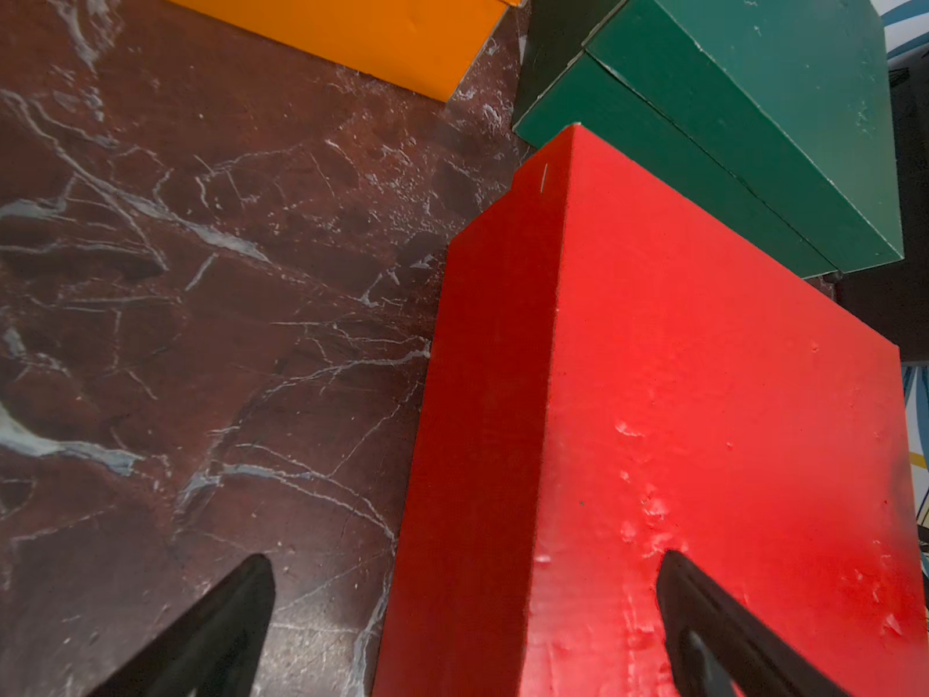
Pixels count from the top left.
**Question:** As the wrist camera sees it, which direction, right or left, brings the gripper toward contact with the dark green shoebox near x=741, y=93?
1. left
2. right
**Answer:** 2

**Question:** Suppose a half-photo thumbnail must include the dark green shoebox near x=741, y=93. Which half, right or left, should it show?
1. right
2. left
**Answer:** 1

